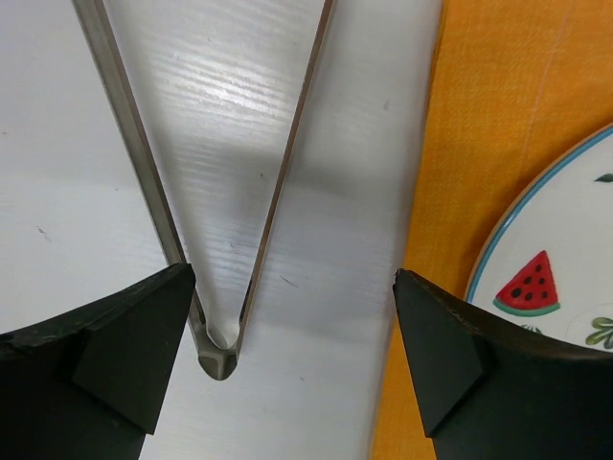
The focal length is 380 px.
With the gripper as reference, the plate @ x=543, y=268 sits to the right.
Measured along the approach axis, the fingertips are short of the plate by 22 mm.
